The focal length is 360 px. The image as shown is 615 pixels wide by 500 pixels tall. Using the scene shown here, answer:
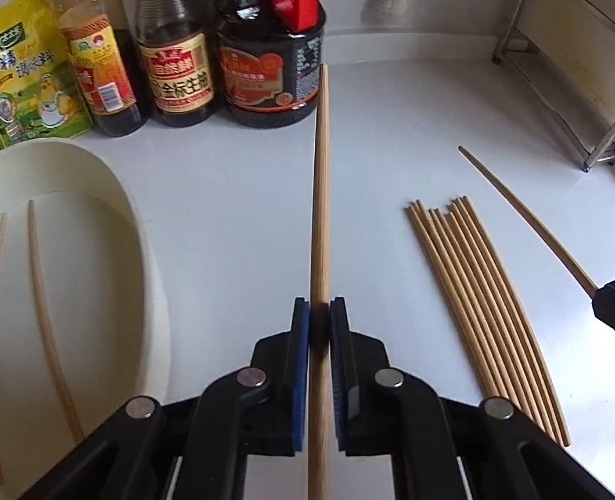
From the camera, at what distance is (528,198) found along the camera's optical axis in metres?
0.300

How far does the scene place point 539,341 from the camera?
236 millimetres

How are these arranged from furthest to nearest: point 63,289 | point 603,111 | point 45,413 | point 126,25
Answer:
1. point 603,111
2. point 126,25
3. point 63,289
4. point 45,413

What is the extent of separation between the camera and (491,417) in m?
0.064

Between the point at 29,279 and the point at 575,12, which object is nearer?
the point at 29,279

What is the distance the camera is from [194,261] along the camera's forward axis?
0.263 m

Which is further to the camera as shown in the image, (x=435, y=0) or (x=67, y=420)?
(x=435, y=0)

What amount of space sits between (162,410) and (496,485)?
0.073 metres

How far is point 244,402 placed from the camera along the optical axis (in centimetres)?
7.4

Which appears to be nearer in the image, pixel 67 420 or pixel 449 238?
pixel 67 420

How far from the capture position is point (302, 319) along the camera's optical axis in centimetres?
11.0

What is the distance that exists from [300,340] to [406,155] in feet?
0.866

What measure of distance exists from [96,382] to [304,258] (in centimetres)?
17.6

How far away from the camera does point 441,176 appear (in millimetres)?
308

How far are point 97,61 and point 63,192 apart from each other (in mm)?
117

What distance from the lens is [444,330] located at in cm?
24.3

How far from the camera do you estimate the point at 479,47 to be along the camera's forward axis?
393 millimetres

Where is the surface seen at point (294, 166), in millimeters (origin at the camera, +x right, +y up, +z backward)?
(-12, 73, -307)

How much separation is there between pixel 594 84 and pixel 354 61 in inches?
11.61

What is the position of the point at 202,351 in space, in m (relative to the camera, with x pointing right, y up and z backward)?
(-0.072, -0.071, -0.232)

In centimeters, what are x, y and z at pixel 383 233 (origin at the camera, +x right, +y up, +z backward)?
(6.0, 1.3, -27.9)

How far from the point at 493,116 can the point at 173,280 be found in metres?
0.378

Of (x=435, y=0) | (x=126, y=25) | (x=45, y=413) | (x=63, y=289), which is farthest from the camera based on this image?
(x=435, y=0)
